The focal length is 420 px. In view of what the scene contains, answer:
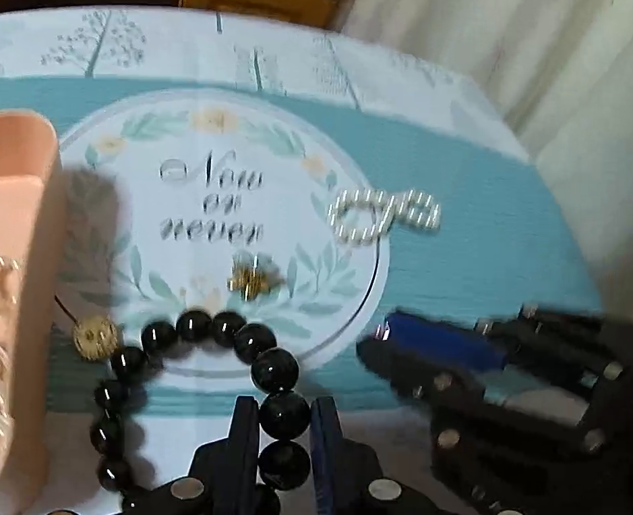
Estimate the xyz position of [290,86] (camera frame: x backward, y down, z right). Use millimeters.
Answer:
(-304, -134, -18)

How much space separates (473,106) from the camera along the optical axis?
0.417 meters

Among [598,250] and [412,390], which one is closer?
[412,390]

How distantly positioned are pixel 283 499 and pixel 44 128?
0.629 feet

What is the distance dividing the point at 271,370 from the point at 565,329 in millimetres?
130

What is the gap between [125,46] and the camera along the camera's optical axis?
0.274 m

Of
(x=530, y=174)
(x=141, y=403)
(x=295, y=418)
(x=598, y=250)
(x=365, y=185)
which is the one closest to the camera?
(x=295, y=418)

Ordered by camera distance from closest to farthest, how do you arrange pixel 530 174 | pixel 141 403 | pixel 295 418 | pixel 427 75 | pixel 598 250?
1. pixel 295 418
2. pixel 141 403
3. pixel 598 250
4. pixel 530 174
5. pixel 427 75

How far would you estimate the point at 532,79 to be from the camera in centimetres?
42.8

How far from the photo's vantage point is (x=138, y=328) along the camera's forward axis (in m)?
0.162

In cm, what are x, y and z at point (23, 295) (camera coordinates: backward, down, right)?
(-11.1, 1.0, -9.5)

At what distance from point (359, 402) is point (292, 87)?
237 millimetres

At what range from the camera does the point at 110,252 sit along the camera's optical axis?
177 mm

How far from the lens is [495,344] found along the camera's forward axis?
165 millimetres

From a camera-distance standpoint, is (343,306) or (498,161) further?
(498,161)

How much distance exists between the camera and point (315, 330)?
7.58 inches

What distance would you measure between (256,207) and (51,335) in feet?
0.405

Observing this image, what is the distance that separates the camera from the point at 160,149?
0.223m

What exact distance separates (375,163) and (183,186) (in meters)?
0.134

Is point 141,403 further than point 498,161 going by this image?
No

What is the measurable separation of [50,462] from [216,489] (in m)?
0.096

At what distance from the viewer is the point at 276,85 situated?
299 millimetres

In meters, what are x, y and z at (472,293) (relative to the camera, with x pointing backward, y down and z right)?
(-0.246, 0.021, 0.098)
